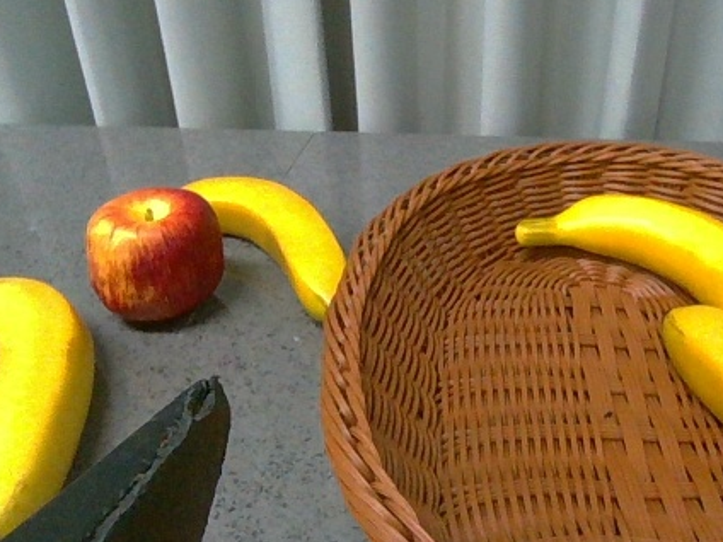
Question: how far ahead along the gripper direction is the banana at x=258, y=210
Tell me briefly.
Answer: 29.9 cm along the approach axis.

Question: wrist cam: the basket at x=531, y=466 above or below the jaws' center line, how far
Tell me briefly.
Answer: Just 14.9 cm down.

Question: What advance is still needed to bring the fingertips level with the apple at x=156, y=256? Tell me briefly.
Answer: 22.3 cm along the approach axis.

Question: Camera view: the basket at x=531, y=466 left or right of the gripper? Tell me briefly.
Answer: For the basket at x=531, y=466, it's right.

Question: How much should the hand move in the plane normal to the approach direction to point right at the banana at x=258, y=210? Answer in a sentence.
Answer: It's 11.4 cm left and 12.6 cm down in the gripper's frame.

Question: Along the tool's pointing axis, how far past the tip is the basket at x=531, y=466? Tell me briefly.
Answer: Close to 11.8 cm.

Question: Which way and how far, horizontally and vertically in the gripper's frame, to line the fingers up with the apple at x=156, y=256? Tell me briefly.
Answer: You'd move 14.9 cm left and 11.3 cm down.

